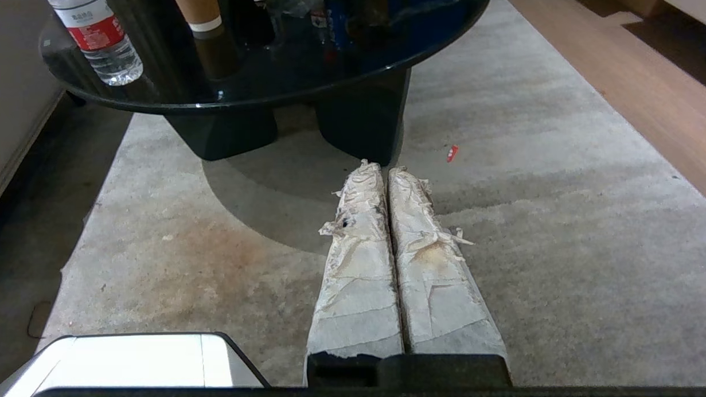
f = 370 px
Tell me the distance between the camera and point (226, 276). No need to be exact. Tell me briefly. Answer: Estimated at 83 centimeters.
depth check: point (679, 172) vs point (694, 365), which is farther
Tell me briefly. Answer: Point (679, 172), by depth.
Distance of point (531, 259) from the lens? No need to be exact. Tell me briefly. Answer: 79 centimeters from the camera.
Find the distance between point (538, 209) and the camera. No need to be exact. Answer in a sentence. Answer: It's roughly 88 centimeters from the lens.
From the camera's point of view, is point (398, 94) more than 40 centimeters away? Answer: yes
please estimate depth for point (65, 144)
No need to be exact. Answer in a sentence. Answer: Point (65, 144) sits about 120 centimeters away.
